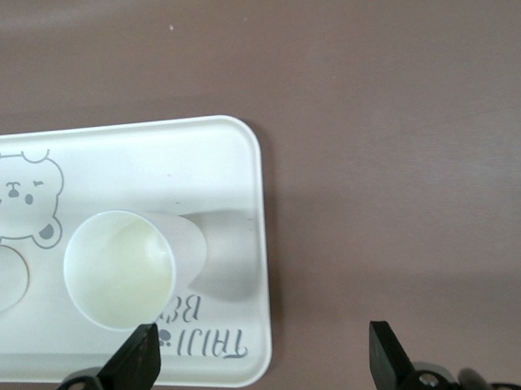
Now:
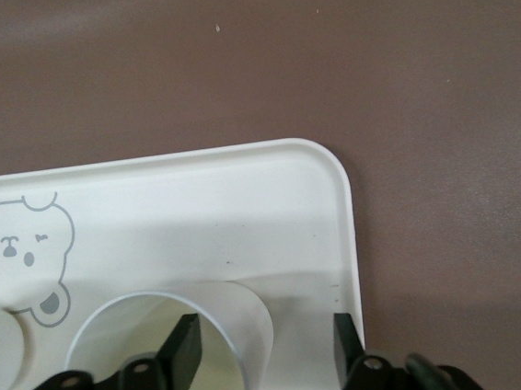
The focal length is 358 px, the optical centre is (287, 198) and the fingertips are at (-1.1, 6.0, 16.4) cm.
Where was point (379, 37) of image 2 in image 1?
[289, 42]
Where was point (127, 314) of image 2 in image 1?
[104, 229]
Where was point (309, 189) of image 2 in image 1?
[234, 152]
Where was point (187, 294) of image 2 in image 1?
[146, 217]
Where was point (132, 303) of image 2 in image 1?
[107, 221]
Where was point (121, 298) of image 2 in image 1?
[99, 215]
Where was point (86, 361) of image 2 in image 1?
[74, 267]
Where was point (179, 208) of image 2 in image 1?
[142, 163]
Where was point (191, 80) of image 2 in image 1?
[152, 67]
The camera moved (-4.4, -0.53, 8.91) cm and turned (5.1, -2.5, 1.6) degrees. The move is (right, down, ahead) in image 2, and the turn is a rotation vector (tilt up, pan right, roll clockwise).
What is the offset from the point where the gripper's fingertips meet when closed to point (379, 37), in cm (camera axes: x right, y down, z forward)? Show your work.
Match in image 1: (289, 42)
Lens distortion: small
Corrected for the turn = (289, 42) rotated by (-5.1, 2.5, -1.6) degrees = (301, 78)
Shift in x = 301 - 379 = -78 px
Pixels from centre = 301 - 287 = 14 px
Depth = (focal length * move right - pixels from centre * move ahead) / shift = (358 * (-4.4) - 14 * 8.91) / (-78) = (-1575.2 - 124.74) / (-78) = -1699.94 / (-78) = 21.8 cm
Right of the camera = (x - centre x) * depth / focal length = (379 - 287) * 21.8 / 358 = 5.6 cm
Down from the camera = (y - centre y) * depth / focal length = (37 - 198) * 21.8 / 358 = -9.8 cm
Offset = (right, down, depth) - fingertips = (5.6, -9.8, 21.8) - (-1.1, 6.0, 16.4) = (6.7, -15.8, 5.4) cm
Is that point where the fingertips would close? no
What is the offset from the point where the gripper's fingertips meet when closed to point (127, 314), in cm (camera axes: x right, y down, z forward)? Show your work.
Match in image 1: (104, 229)
Lens distortion: small
Corrected for the turn = (104, 229) rotated by (-5.1, 2.5, -1.6) degrees = (123, 265)
Shift in y = 265 - 314 = -49 px
Pixels from centre = 265 - 198 = 67 px
Depth = (focal length * move down - pixels from centre * move ahead) / shift = (358 * (-0.53) - 67 * 8.91) / (-49) = (-189.74 - 596.97) / (-49) = -786.71 / (-49) = 16.1 cm
Right of the camera = (x - centre x) * depth / focal length = (127 - 287) * 16.1 / 358 = -7.2 cm
Down from the camera = (y - centre y) * depth / focal length = (314 - 198) * 16.1 / 358 = 5.2 cm
Offset = (right, down, depth) - fingertips = (-7.2, 5.2, 16.1) - (-1.1, 6.0, 16.4) = (-6.1, -0.8, -0.3) cm
Is that point where the fingertips would close? no
